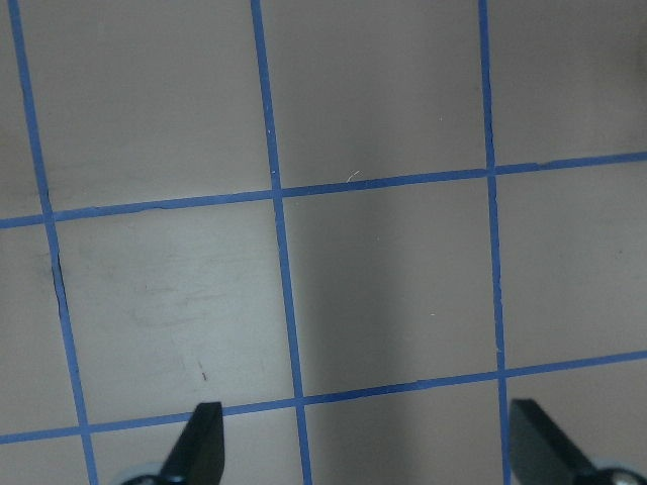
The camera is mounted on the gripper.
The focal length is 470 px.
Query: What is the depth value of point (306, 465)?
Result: 21.5 in
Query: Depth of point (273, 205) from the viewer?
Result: 20.1 in
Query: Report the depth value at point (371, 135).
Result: 20.1 in
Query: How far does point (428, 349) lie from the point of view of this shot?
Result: 21.4 in
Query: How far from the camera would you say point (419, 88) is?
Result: 20.1 in
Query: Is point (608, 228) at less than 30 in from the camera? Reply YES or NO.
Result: YES
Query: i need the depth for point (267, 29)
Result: 19.3 in
